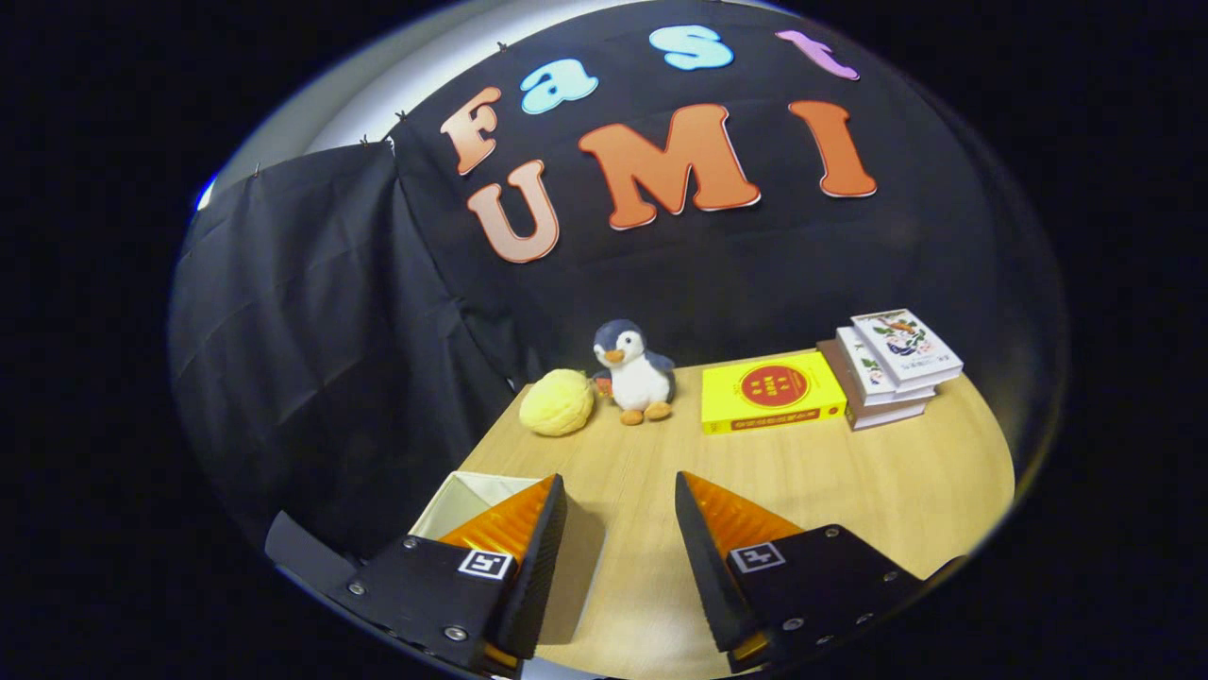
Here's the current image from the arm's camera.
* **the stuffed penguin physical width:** 13 cm
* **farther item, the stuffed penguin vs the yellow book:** the stuffed penguin
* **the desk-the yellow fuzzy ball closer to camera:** the desk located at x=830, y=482
